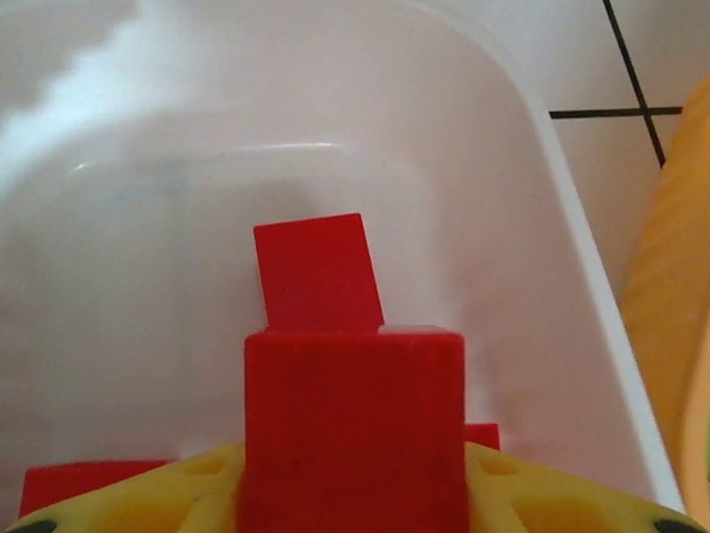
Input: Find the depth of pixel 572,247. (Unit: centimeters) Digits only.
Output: 12.8
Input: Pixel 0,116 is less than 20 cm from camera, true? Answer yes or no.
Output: yes
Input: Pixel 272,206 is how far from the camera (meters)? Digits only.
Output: 0.180
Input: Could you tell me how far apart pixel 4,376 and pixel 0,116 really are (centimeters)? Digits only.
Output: 6.9
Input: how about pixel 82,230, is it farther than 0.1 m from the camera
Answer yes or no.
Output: yes
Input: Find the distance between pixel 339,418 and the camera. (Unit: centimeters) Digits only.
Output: 7.2
